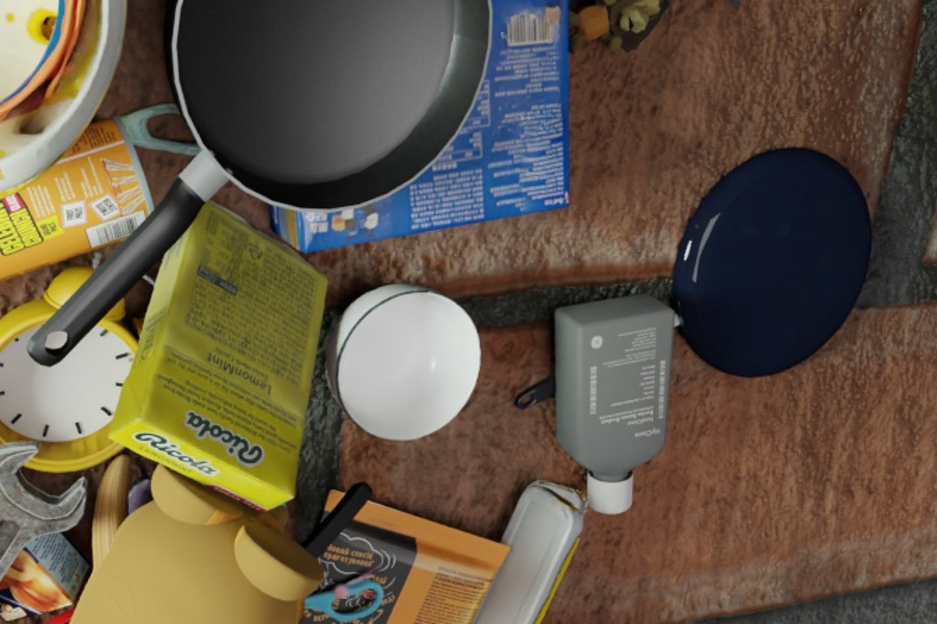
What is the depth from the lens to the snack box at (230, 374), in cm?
83.7
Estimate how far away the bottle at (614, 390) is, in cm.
102.3
